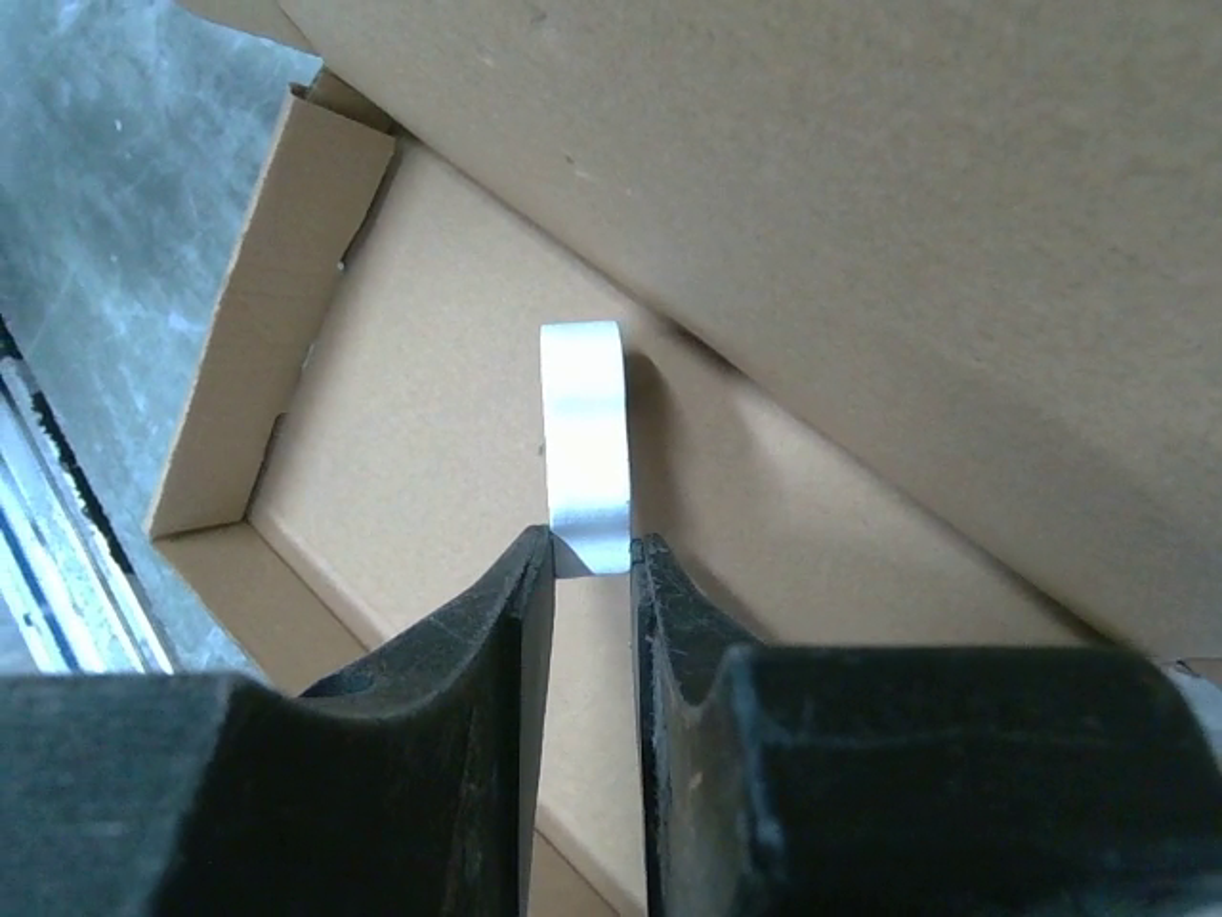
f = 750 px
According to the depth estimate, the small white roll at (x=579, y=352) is 0.142 meters from the camera.
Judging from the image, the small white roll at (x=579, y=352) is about 0.048 meters long.
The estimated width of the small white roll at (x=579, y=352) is 0.015 meters.
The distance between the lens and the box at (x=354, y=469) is 0.216 meters.
